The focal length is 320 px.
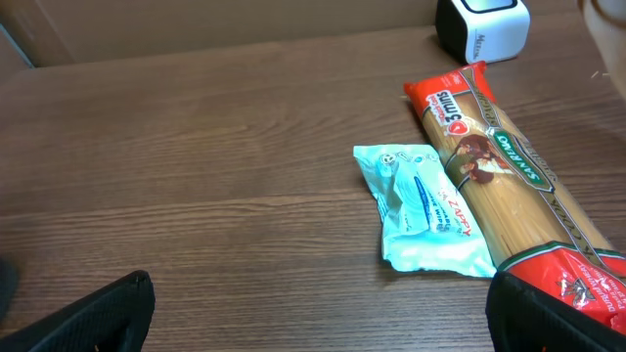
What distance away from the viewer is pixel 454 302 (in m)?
0.223

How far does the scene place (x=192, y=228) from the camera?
0.961 feet

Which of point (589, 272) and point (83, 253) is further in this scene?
point (83, 253)

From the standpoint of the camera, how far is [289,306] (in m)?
0.233

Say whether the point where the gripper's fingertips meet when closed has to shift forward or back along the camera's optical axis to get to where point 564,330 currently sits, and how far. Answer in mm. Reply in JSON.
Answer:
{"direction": "back", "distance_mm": 33}

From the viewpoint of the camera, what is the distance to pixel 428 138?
349 mm

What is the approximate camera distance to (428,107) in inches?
13.37

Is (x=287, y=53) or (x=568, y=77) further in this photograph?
(x=287, y=53)

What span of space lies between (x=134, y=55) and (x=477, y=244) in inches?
27.56

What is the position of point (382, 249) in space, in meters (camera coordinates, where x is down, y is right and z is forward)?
(0.053, 0.050, 0.234)

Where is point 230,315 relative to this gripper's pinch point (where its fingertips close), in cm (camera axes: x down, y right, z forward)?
(6.8, -6.1, 13.7)

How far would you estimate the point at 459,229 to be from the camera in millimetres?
233

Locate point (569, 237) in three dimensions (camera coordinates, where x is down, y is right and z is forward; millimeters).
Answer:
(40, 172, 212)

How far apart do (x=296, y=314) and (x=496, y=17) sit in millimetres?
438

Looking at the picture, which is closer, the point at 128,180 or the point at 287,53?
the point at 128,180

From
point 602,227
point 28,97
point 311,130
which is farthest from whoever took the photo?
point 28,97

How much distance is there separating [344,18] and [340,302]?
51.2 centimetres

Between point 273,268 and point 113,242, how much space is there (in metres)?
0.156

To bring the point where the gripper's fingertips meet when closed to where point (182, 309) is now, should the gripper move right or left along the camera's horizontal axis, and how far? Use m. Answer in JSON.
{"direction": "left", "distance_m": 0.099}

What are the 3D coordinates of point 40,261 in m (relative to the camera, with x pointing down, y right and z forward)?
(0.076, -0.247, 0.283)

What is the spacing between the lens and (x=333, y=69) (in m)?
0.481

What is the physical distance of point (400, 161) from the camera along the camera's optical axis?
278 millimetres

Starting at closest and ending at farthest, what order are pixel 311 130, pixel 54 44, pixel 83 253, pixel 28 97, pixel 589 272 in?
1. pixel 589 272
2. pixel 83 253
3. pixel 311 130
4. pixel 28 97
5. pixel 54 44

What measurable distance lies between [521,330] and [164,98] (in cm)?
50.9

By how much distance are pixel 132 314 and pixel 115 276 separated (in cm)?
21.9

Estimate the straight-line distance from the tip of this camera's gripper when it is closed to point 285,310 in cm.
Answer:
15.2

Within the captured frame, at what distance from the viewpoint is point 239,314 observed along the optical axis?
23.3 cm
